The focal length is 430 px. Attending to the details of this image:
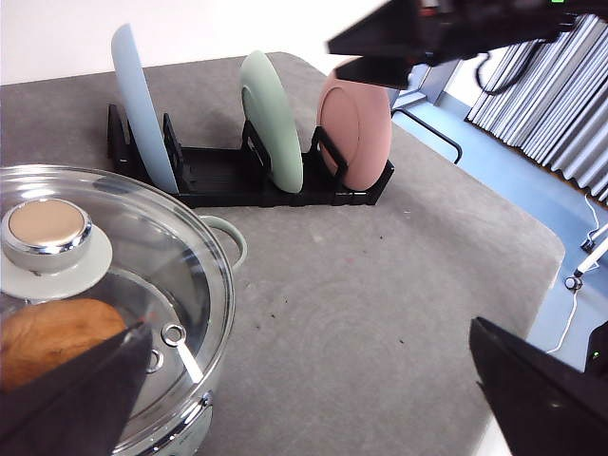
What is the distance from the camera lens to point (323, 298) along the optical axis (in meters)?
0.548

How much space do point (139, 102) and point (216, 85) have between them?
1.506 feet

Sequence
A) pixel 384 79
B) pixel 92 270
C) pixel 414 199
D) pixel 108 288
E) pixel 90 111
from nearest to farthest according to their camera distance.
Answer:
pixel 92 270 → pixel 108 288 → pixel 384 79 → pixel 90 111 → pixel 414 199

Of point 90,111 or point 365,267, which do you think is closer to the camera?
point 365,267

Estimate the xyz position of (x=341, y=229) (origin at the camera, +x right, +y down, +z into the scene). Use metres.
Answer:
(0.039, 0.003, 0.663)

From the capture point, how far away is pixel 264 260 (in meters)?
0.562

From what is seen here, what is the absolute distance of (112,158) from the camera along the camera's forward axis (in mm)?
578

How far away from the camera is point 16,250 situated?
0.243 metres

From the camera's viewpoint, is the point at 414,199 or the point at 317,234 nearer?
the point at 317,234

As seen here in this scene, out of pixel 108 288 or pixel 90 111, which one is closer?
pixel 108 288

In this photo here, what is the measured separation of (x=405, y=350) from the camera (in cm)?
53.0

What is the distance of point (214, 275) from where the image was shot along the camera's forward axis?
13.97 inches

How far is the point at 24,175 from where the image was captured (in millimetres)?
347

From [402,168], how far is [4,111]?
0.670 metres

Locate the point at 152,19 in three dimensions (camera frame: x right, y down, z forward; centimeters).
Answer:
(-29.5, -37.5, 78.3)

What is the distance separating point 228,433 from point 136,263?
18.1cm

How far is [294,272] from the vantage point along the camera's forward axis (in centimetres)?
56.5

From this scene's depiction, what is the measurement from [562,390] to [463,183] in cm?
87.4

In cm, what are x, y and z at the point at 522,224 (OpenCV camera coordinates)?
(41.0, -0.5, 86.4)

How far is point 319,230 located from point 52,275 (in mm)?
420

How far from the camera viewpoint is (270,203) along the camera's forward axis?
0.645 meters

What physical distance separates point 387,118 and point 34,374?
1.579 feet

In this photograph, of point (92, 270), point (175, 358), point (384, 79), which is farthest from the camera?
point (384, 79)
